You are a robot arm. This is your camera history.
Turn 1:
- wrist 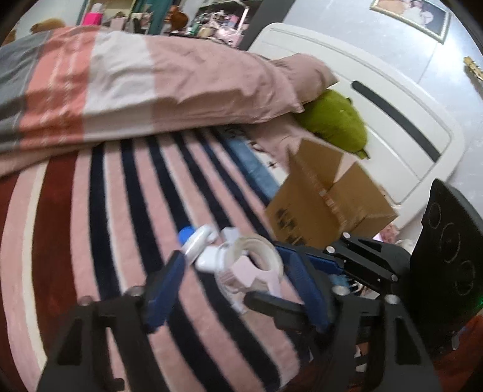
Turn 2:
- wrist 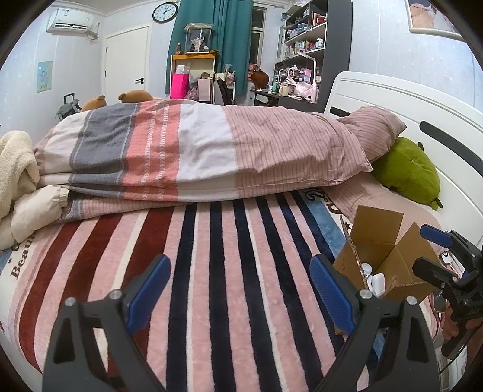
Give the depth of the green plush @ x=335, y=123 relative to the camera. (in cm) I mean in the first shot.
62.1
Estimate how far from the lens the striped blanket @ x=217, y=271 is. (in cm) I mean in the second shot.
35.3
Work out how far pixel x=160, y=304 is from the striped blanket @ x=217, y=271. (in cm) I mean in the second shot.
13.4
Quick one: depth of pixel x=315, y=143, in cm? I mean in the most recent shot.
51.4
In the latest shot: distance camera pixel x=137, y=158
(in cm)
43.5
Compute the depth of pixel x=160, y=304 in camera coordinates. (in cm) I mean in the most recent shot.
27.3
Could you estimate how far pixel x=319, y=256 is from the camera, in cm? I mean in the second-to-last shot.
14.3
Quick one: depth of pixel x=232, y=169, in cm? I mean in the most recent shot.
48.1
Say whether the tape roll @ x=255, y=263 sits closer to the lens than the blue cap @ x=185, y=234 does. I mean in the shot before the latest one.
Yes.
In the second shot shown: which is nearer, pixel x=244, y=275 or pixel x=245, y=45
pixel x=244, y=275
